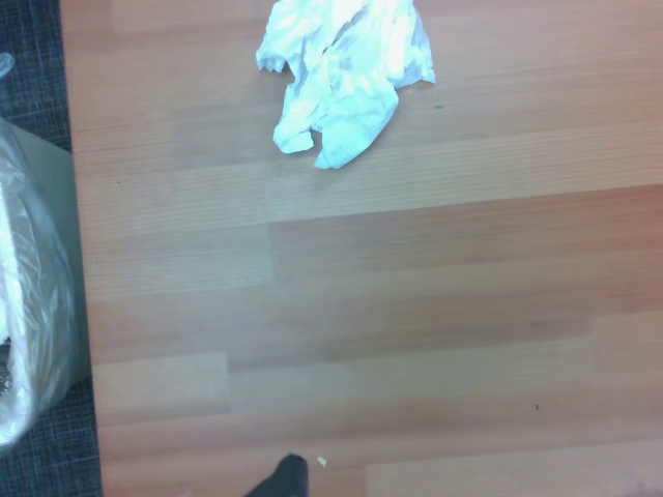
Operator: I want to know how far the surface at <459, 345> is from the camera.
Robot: The camera is separated from the surface at <459, 345> by 19.7 in.
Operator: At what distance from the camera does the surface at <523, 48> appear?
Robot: The camera's distance to the surface at <523, 48> comes out to 20.0 in.
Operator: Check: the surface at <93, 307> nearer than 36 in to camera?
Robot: yes
